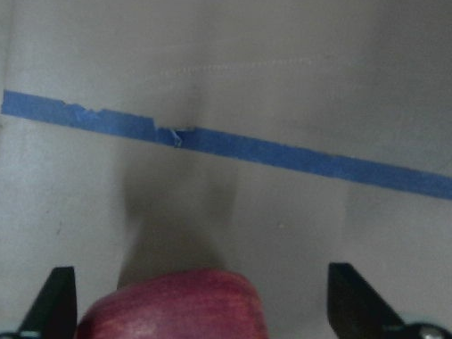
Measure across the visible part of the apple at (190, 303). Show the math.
Actual span ~ 6.0 cm
Endpoints: (94, 303), (260, 303)
Apparent span = 260 - 94 = 166 px
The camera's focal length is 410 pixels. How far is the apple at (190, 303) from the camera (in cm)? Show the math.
Distance from the camera = focal length * actual span / apparent span = 410 * 6.0 / 166 = 14.8 cm
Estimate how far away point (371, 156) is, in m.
0.158
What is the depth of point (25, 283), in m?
0.179
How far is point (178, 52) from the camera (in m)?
0.150
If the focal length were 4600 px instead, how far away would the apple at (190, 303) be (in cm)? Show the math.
Distance from the camera = focal length * actual span / apparent span = 4600 * 6.0 / 166 = 166.3 cm
